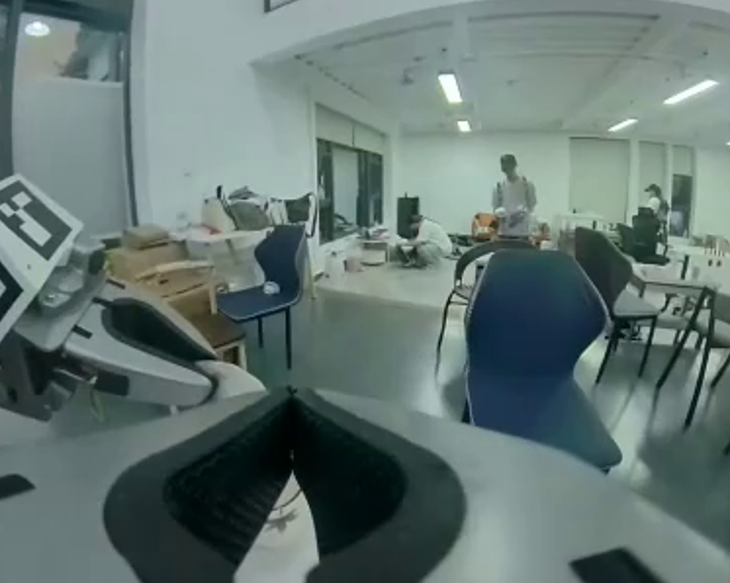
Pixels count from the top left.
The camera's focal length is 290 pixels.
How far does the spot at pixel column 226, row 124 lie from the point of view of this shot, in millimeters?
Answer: about 2483 mm
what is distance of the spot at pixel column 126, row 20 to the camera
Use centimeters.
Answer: about 138.0 cm
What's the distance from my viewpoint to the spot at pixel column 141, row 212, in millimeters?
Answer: about 2049 mm
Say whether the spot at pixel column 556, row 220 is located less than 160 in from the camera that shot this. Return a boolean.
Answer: false
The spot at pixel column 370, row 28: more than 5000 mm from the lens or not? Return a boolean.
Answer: false
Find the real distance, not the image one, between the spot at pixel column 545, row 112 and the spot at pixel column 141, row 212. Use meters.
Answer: about 7.344 m
